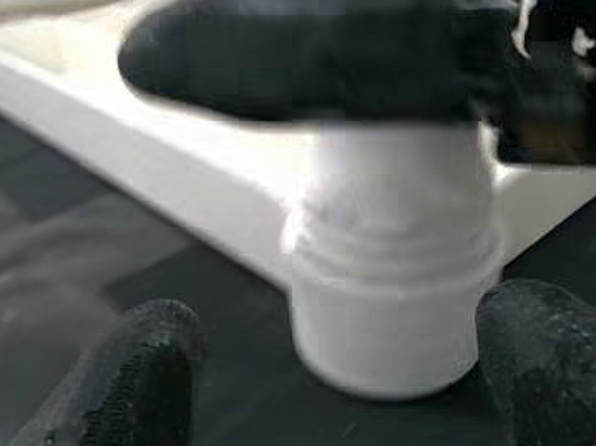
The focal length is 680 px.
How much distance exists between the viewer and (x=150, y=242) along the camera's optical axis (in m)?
0.234

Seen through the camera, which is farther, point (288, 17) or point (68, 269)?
point (68, 269)

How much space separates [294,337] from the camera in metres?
0.188

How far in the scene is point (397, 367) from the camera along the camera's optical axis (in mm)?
161

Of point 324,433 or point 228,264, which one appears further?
point 228,264

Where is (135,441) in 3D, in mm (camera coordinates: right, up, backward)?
(-17, -23, -68)

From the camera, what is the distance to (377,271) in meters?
0.149

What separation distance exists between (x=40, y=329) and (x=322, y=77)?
135 millimetres

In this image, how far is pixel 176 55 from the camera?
0.115m

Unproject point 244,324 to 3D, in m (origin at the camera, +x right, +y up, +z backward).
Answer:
(-0.015, -0.030, -0.195)

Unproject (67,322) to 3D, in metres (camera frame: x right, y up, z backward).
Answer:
(-0.069, -0.030, -0.199)

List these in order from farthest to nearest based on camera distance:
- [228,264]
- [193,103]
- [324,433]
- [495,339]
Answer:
[228,264] → [324,433] → [193,103] → [495,339]

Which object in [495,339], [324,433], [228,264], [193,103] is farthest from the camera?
[228,264]

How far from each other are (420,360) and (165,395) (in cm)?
9.4

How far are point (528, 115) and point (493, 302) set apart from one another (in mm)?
29

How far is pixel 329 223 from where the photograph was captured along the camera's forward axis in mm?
150

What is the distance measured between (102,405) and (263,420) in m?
0.100

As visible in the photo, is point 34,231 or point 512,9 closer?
point 512,9

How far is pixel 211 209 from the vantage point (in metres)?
0.221

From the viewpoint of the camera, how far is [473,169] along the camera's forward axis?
14.1 cm

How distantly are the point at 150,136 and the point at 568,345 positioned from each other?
182 mm

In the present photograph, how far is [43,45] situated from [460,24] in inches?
12.71

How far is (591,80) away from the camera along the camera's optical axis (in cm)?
9.9
